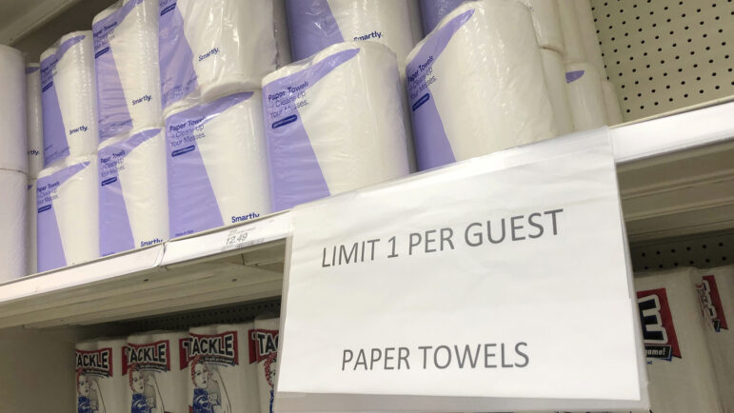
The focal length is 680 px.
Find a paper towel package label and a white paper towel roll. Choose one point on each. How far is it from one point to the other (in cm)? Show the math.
Paper towel package label: at (658, 324), depth ≈ 101.7 cm
White paper towel roll: at (333, 124), depth ≈ 105.8 cm
Offset in the image plane ≈ 57.4 cm
Depth offset = 105.8 − 101.7 = 4.1 cm
Total distance = √(offset in the image plane² + depth offset²) = √(57.4² + 4.1²) = 57.5 cm
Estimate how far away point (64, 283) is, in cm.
121.7
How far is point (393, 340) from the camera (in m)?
0.783
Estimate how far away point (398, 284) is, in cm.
80.5
